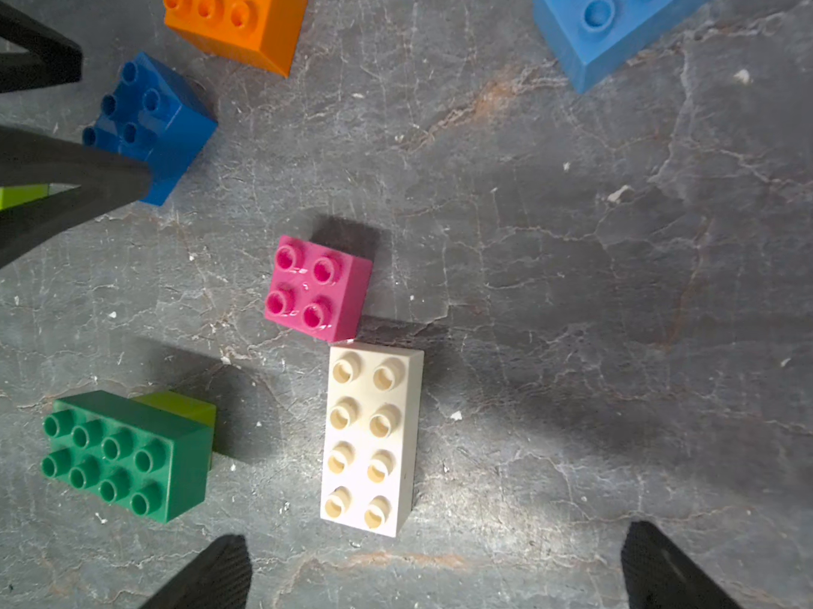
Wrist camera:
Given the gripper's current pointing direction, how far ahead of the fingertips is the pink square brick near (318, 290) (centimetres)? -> 8.1
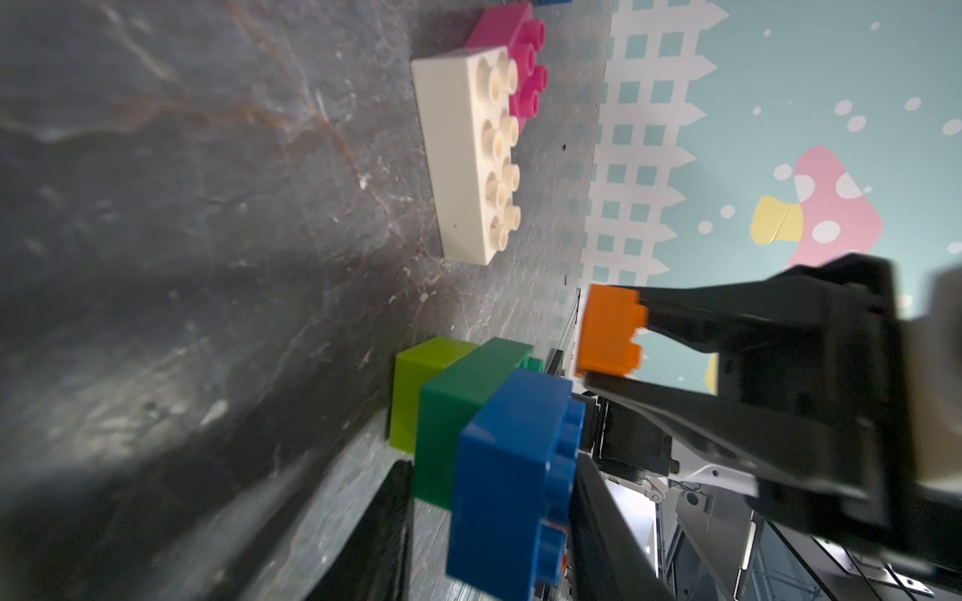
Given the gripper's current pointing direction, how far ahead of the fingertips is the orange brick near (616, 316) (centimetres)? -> 6.7
